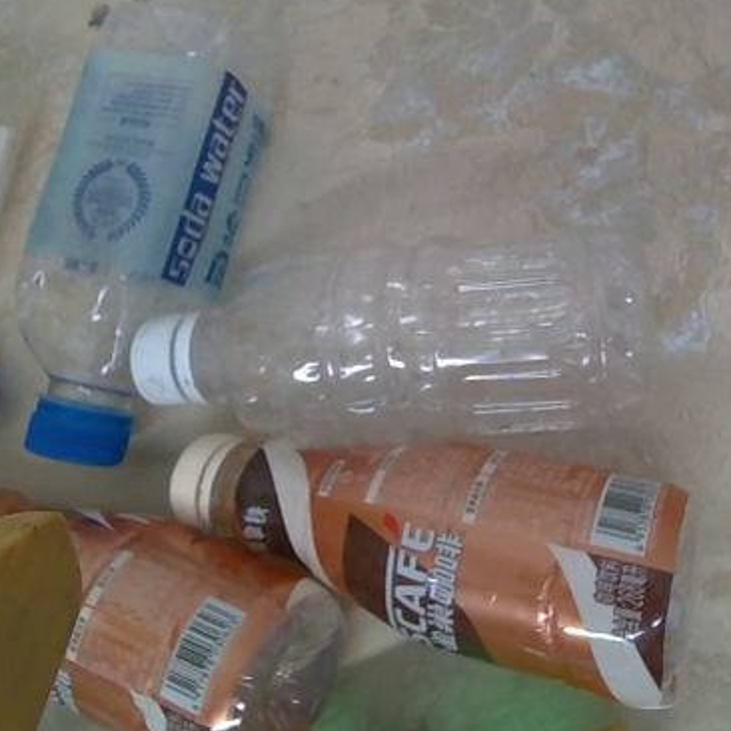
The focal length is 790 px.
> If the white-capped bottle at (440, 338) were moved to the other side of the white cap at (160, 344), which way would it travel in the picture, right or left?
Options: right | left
left
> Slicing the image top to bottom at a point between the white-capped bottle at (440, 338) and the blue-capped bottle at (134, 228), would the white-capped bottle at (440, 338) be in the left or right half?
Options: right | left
right
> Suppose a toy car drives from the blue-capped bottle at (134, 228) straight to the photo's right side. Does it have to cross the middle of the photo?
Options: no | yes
yes
